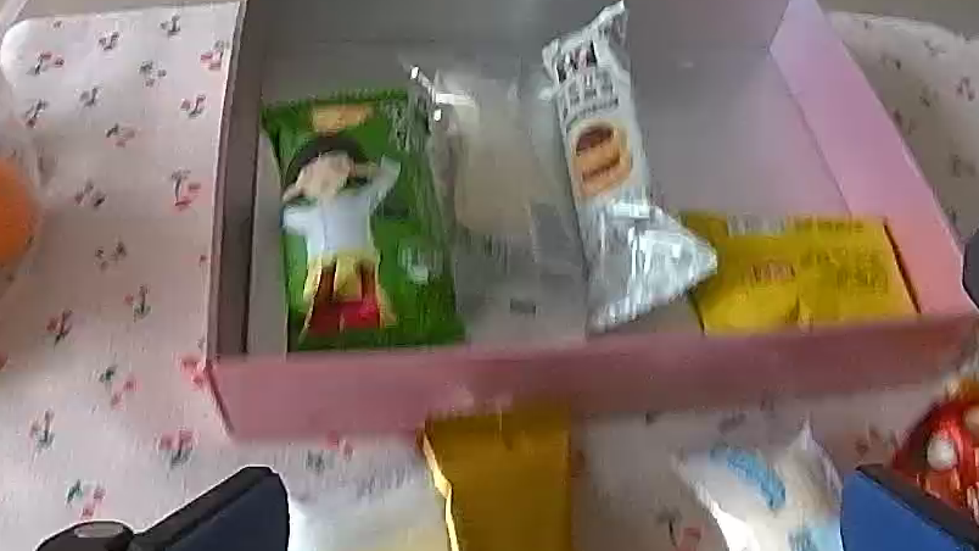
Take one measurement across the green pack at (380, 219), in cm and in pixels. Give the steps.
Actual size ≈ 4.9 cm
Opposite edges: (282, 231), (439, 213)
Apparent size = √((439 − 282)² + (231 − 213)²) = 158 px
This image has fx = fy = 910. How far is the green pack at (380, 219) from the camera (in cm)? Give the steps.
Distance = focal length × actual size / apparent size = 910 × 4.9 / 158 = 28.2 cm
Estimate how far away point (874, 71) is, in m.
0.44
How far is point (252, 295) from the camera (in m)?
0.29
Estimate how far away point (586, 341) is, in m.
0.25
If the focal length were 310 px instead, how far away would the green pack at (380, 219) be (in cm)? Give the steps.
Distance = focal length × actual size / apparent size = 310 × 4.9 / 158 = 9.6 cm
